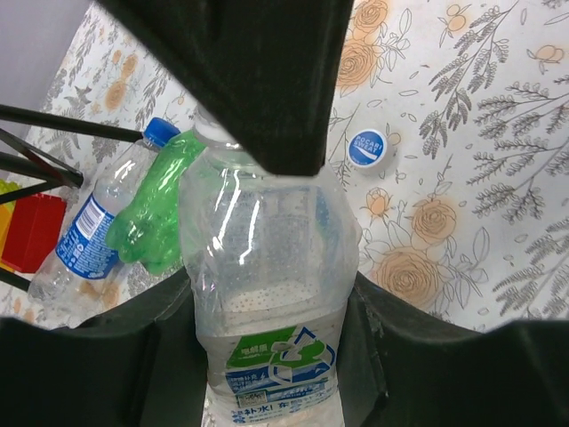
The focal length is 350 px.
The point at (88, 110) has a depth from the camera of 47.0 cm.
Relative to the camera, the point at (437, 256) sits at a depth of 22.0 cm.
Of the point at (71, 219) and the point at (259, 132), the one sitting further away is the point at (71, 219).
